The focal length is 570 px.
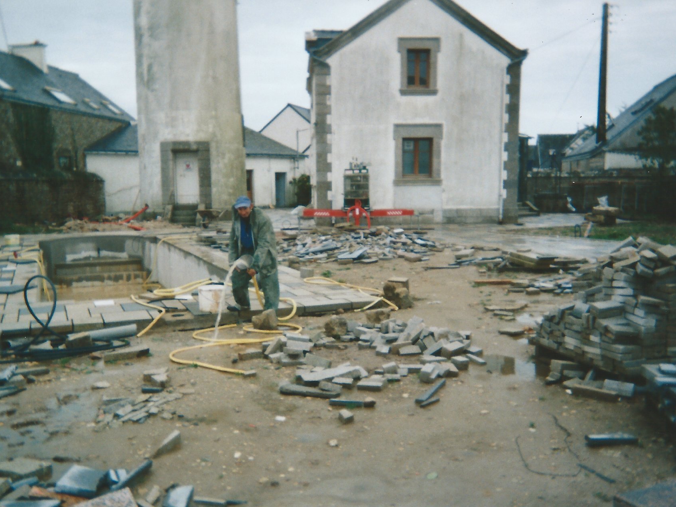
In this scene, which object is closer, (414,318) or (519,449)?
(519,449)

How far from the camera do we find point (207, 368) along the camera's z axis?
5.54m

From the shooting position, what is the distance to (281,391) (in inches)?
194

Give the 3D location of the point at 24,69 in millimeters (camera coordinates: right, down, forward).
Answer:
(-16526, -9700, 29908)

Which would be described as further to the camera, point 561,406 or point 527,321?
point 527,321

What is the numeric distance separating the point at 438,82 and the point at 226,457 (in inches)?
717

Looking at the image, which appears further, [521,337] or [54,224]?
[54,224]

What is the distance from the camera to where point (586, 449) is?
3.82m

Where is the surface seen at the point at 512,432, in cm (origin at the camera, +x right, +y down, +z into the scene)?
(127, 131, 415)

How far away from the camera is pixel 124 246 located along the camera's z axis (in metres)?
17.9

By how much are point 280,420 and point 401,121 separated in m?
16.7

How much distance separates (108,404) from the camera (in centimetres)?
460

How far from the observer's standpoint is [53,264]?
16.2 m

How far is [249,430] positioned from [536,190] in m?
29.6

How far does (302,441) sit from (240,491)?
76 centimetres

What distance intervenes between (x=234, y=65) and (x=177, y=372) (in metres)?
19.4

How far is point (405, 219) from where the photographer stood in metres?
20.1

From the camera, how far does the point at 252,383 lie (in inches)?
204

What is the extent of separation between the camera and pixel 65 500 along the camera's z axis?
3.16 meters

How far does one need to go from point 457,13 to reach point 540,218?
9.41 m

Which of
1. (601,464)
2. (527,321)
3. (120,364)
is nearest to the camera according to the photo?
(601,464)

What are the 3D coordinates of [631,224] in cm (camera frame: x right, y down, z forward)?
(1030, -103, 2000)

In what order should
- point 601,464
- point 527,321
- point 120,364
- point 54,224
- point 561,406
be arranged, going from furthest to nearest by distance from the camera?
point 54,224 > point 527,321 > point 120,364 > point 561,406 > point 601,464
